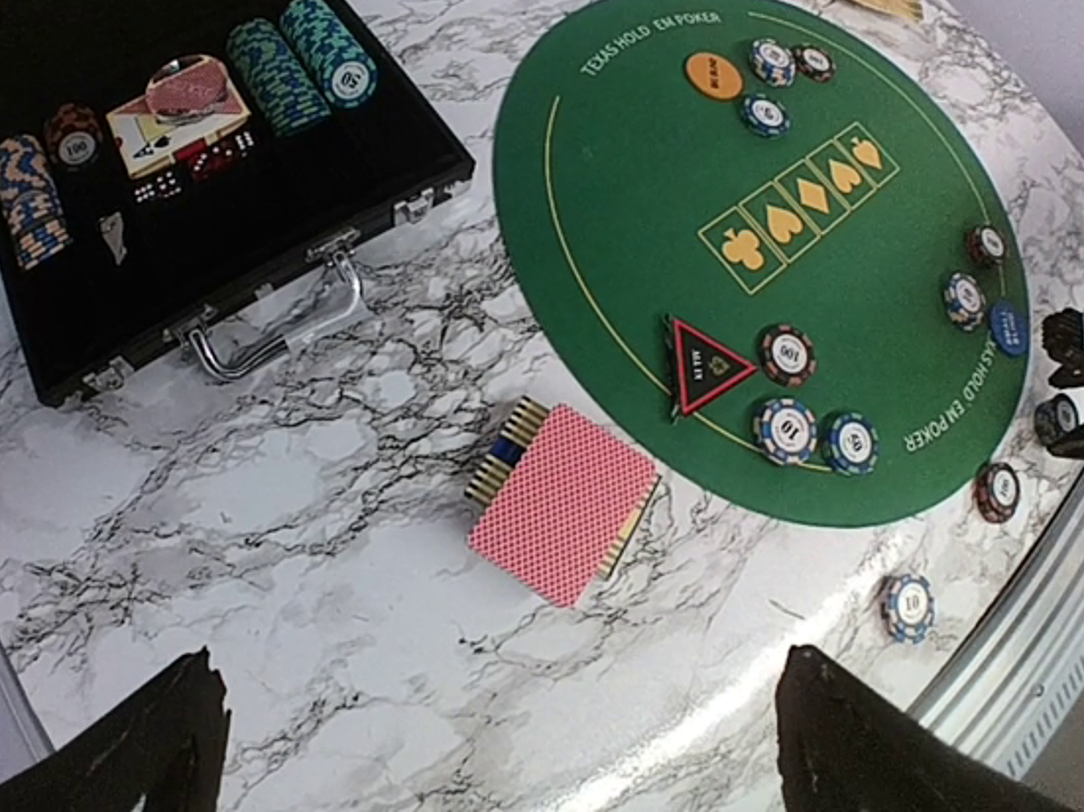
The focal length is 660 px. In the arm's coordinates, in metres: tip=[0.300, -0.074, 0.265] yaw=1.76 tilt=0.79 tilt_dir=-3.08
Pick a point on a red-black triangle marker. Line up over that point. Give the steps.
Red-black triangle marker: pixel (709, 368)
Going straight down, the gripper lands at: (442, 620)
Offset right in the picture ≈ 0.160 m
Offset up in the picture ≈ 0.141 m
Picture right, in the arm's axes = (cos(yaw), sin(yaw)) = (cos(1.76), sin(1.76)) = (-0.188, 0.982)
Picture up, in the arm's axes = (-sin(yaw), cos(yaw)) = (-0.982, -0.188)
Move = offset right × picture right + offset up × picture up = 0.160 × (-0.188, 0.982) + 0.141 × (-0.982, -0.188) = (-0.169, 0.131) m
Target = tip + move = (0.300, -0.074) + (-0.169, 0.131) = (0.131, 0.057) m
Length of the move = √((-0.169)² + 0.131²) = 0.214 m
Lined up to begin with (within 0.02 m)? 0.214 ≥ 0.02, so no
